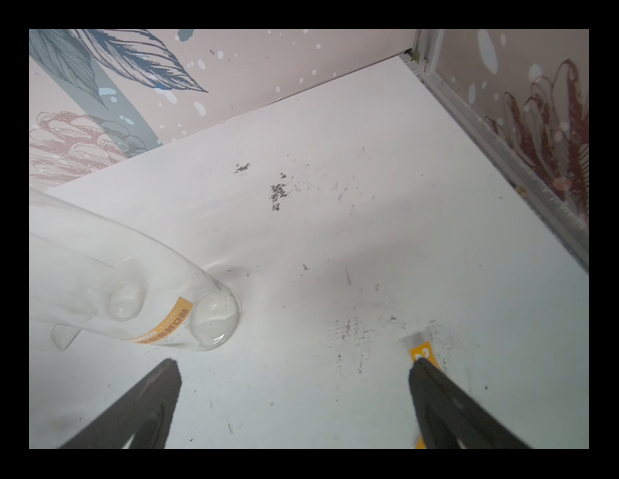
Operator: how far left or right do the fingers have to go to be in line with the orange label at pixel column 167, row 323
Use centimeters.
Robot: left 10.1 centimetres
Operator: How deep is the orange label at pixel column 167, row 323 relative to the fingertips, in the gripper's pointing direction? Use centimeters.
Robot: 7.3 centimetres
